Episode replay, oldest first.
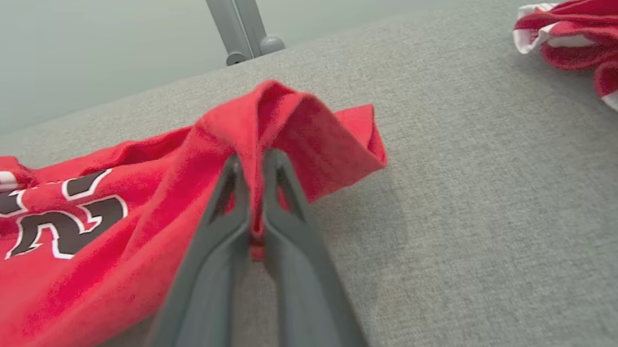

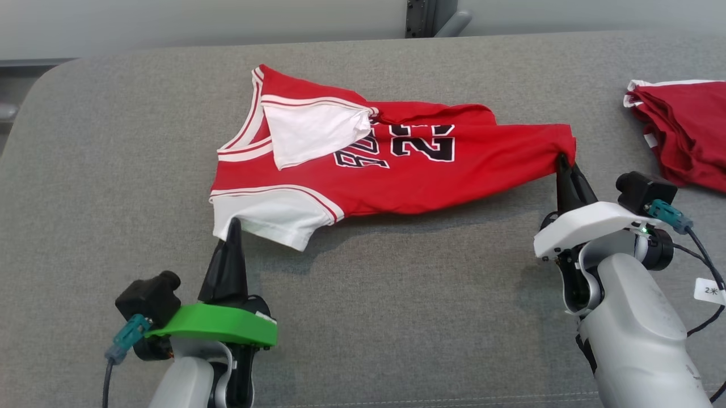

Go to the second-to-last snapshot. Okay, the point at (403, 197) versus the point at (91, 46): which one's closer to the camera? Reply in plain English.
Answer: It's the point at (403, 197).
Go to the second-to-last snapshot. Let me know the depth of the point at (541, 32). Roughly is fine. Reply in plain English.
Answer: That's 22 cm.
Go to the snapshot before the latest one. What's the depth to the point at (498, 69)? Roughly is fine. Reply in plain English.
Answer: I'd estimate 26 cm.
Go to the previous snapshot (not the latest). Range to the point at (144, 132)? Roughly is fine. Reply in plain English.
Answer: Roughly 30 cm from the viewpoint.
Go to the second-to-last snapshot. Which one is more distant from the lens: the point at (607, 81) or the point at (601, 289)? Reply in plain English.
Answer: The point at (607, 81) is farther.
